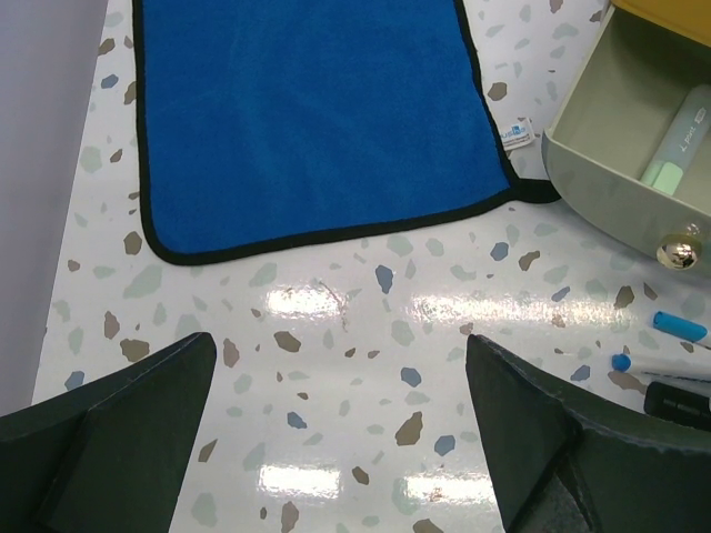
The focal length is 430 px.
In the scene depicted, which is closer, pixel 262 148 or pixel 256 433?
pixel 256 433

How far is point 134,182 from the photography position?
34.7 cm

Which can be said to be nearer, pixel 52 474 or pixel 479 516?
pixel 52 474

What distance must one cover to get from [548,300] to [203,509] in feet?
0.94

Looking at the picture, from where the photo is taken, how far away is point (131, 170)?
34.9cm

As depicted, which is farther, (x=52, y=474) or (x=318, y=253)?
(x=318, y=253)

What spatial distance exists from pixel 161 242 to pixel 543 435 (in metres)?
0.32

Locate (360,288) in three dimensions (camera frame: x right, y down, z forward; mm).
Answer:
(-2, 14, 324)

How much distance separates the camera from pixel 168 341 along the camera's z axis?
0.32 meters

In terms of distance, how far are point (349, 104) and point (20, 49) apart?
25.2 cm

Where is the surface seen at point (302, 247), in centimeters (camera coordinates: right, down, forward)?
(-4.6, -1.7, 33.1)

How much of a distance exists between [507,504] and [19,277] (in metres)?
0.37

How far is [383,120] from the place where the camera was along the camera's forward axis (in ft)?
1.13

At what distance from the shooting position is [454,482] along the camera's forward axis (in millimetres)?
294

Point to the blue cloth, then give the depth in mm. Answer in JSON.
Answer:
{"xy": [312, 111], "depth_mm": 348}

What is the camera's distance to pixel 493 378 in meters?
0.12

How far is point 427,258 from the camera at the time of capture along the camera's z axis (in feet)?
1.07

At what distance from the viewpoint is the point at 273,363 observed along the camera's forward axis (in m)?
0.31
